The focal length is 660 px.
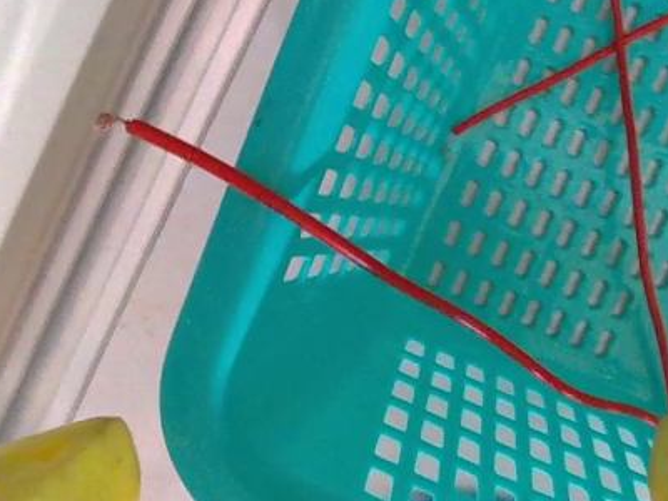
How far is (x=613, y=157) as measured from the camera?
216mm

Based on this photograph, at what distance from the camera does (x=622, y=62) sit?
8.18 inches

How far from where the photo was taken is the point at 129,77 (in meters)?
0.251

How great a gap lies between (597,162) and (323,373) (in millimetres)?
122

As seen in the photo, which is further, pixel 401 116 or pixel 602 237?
pixel 602 237

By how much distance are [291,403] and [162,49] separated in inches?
6.15

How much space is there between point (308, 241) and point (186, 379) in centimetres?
3.9

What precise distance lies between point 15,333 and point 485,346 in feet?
0.602

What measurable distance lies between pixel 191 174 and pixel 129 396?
0.088m

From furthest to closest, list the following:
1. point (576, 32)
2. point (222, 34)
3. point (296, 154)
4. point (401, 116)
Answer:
point (222, 34), point (576, 32), point (401, 116), point (296, 154)

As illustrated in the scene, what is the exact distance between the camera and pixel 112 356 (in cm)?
25.9

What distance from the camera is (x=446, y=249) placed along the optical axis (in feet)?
0.751

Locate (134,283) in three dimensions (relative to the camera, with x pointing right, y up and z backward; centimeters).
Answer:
(-7.5, -1.2, -25.5)

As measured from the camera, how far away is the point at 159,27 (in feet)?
0.814

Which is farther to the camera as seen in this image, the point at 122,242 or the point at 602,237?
the point at 122,242

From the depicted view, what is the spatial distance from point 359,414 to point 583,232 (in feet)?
0.344

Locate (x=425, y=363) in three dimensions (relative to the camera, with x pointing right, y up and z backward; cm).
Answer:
(2.9, -3.6, -21.0)

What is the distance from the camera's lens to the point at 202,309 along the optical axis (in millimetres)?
137

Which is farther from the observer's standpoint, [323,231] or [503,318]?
[503,318]

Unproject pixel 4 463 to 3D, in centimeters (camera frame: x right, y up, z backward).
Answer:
(-3.9, -2.5, -8.2)

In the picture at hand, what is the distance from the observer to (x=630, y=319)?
222 millimetres

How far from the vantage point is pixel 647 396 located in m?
0.224

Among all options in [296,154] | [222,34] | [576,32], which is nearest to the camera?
[296,154]
